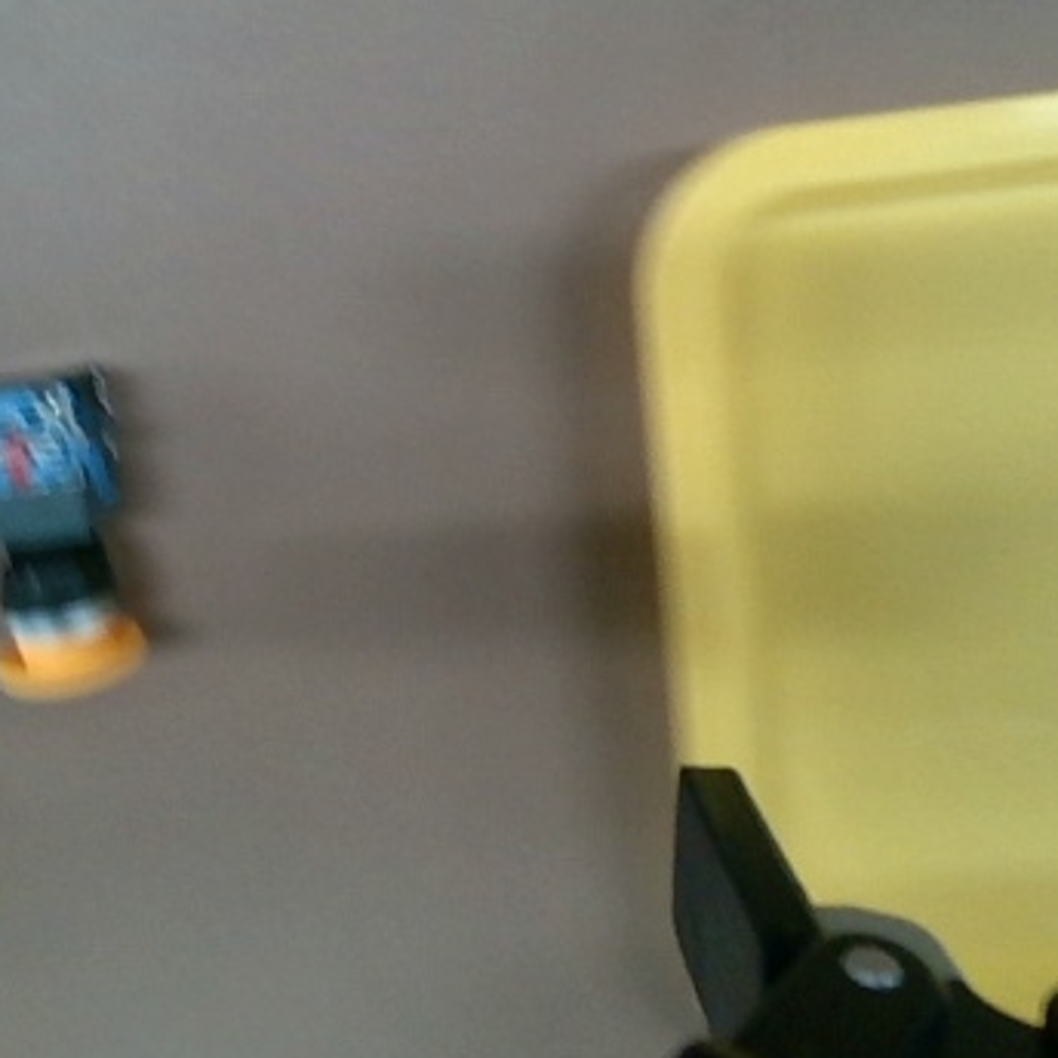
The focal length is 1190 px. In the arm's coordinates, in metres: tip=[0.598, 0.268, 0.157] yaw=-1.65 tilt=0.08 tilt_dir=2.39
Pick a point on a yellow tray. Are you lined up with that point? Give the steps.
Yellow tray: at (1022, 376)
Where the gripper would land: (402, 481)
Offset right in the image ≈ 0.159 m
Offset up in the image ≈ 0.028 m
Image right, in the arm's axes = (cos(yaw), sin(yaw)) = (cos(-1.65), sin(-1.65)) = (-0.079, -0.997)
Image up, in the arm's axes = (-sin(yaw), cos(yaw)) = (0.997, -0.079)
Move = offset right · image right + offset up · image up = 0.159 · (-0.079, -0.997) + 0.028 · (0.997, -0.079) = (0.015, -0.161) m
Target = tip + move = (0.598, 0.268) + (0.015, -0.161) = (0.613, 0.107) m
Distance to move = √(0.015² + (-0.161)²) = 0.162 m
Lined up (within 0.02 m)? 0.162 ≥ 0.02, so no
